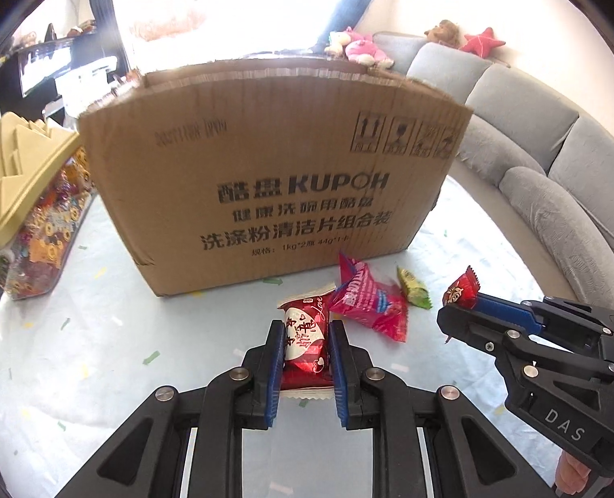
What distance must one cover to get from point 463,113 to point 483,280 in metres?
0.18

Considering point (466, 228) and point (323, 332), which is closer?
point (323, 332)

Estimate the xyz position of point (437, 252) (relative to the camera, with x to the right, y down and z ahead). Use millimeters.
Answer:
(137, 2, 237)

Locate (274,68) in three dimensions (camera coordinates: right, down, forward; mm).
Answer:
(-30, -172, 188)

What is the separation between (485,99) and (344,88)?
1623 millimetres

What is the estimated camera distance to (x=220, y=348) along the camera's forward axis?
15.4 centimetres

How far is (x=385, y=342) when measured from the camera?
168mm

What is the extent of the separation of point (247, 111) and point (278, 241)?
8.9cm

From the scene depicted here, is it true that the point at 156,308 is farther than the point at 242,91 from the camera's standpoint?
Yes

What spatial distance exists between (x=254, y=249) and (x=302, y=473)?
0.489 feet

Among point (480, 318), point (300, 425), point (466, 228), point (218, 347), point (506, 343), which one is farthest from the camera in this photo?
point (466, 228)

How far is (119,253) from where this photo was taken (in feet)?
0.64

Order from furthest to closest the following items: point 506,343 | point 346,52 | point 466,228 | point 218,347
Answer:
point 346,52, point 466,228, point 218,347, point 506,343

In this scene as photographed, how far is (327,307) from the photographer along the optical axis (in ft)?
0.41

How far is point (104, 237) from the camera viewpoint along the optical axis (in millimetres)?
208

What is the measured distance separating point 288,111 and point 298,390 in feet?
0.41

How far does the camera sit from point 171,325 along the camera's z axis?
0.16 metres

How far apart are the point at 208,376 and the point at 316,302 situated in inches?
3.59

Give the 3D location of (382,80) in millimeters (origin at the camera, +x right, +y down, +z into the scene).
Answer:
(37, -84, 98)

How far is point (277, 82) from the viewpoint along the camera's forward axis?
3.44 inches

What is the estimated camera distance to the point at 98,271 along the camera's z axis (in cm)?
17.9

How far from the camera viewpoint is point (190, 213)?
0.404 ft

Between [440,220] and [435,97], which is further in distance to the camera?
[440,220]
